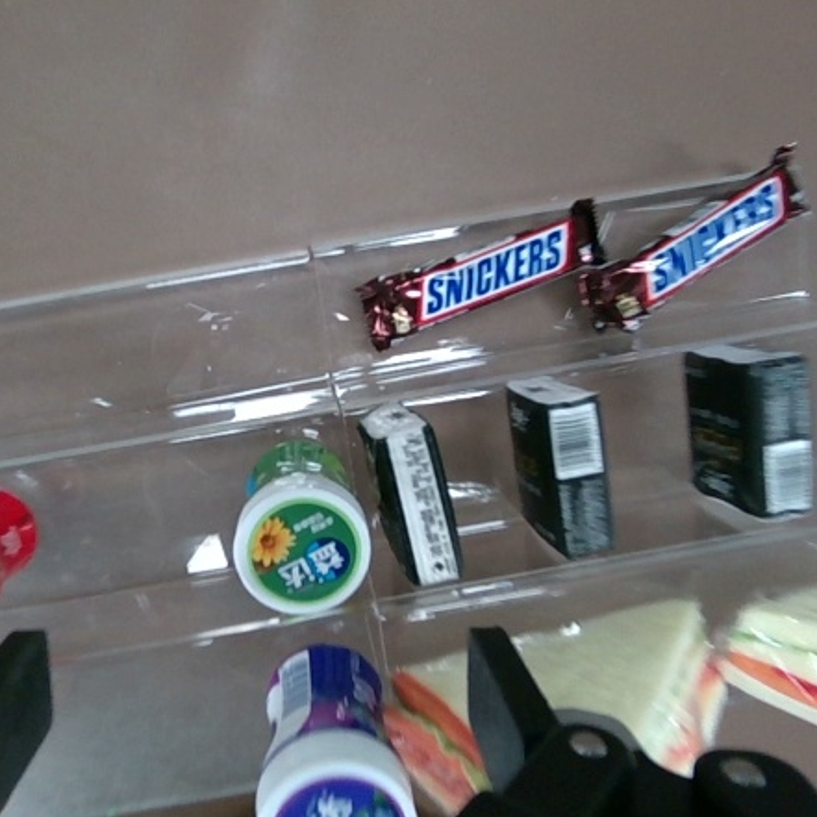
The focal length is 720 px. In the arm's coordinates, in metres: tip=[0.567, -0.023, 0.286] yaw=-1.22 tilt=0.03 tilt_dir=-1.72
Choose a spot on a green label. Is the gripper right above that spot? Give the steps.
Green label: pixel (302, 541)
Where the gripper would land: (279, 476)
Error right in the image: about 0.009 m
Error up in the image: about -0.026 m
Image right, in the arm's axes = (cos(yaw), sin(yaw)) = (cos(-1.22), sin(-1.22)) = (0.344, -0.939)
Image up, in the arm's axes = (-sin(yaw), cos(yaw)) = (0.939, 0.344)
Move = error right * image right + error up * image up = 0.009 * (0.344, -0.939) + (-0.026) * (0.939, 0.344) = (-0.021, -0.017) m
Goal = tip + move = (0.567, -0.023) + (-0.021, -0.017) = (0.546, -0.040) m
Length of the move = sqrt((-0.021)^2 + (-0.017)^2) = 0.027 m
Lined up (within 0.02 m)? 0.027 >= 0.02, so no
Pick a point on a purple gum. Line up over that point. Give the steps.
Purple gum: pixel (330, 769)
Where the gripper would land: (279, 476)
Error right in the image: about 0.017 m
Error up in the image: about -0.083 m
Image right, in the arm's axes = (cos(yaw), sin(yaw)) = (cos(-1.22), sin(-1.22)) = (0.344, -0.939)
Image up, in the arm's axes = (-sin(yaw), cos(yaw)) = (0.939, 0.344)
Move = error right * image right + error up * image up = 0.017 * (0.344, -0.939) + (-0.083) * (0.939, 0.344) = (-0.072, -0.045) m
Goal = tip + move = (0.567, -0.023) + (-0.072, -0.045) = (0.495, -0.068) m
Length of the move = sqrt((-0.072)^2 + (-0.045)^2) = 0.085 m
Already lined up (within 0.02 m)? 0.085 >= 0.02, so no
